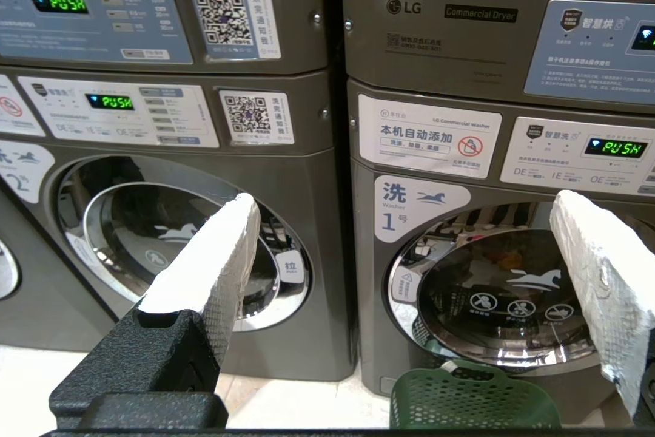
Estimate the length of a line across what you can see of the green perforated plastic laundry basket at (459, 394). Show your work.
True span ~ 36.7 cm
Edge pixels: (391, 394), (549, 394)
Apparent span = 549 - 391 = 158 px
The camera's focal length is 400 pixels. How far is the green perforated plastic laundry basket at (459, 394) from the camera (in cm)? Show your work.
Depth = focal length * true span / apparent span = 400 * 36.7 / 158 = 92.9 cm
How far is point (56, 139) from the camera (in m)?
0.655
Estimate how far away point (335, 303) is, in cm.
94.6
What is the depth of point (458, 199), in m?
0.614
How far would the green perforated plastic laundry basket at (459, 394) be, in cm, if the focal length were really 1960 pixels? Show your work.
Depth = focal length * true span / apparent span = 1960 * 36.7 / 158 = 455.3 cm
